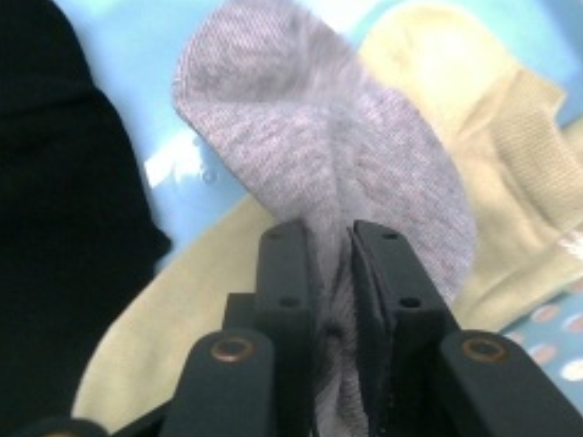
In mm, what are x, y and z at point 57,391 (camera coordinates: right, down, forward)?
(-71, 52, 156)

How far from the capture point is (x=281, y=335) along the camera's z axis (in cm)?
7.8

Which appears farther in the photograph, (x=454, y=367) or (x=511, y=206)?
(x=511, y=206)

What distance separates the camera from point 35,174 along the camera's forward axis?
5.88 inches

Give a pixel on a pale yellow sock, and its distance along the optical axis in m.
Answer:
(542, 169), 0.165 m

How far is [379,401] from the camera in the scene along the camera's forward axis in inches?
3.23

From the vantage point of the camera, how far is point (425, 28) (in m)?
0.181

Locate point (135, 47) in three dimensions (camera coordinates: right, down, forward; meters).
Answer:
(-0.051, -0.056, 0.174)

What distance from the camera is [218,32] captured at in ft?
0.363

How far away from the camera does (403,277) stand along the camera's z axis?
3.36 inches

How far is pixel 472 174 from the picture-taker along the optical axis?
0.571 ft

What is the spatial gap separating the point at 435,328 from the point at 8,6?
0.152 meters

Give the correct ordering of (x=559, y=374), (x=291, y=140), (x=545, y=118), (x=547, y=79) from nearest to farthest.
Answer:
(x=291, y=140) < (x=559, y=374) < (x=545, y=118) < (x=547, y=79)

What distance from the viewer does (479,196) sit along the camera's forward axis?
0.172 meters

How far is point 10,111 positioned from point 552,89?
0.175 meters

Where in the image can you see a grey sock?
[335, 169]

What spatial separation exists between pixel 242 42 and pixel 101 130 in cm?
6.5

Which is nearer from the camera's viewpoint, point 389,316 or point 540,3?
point 389,316
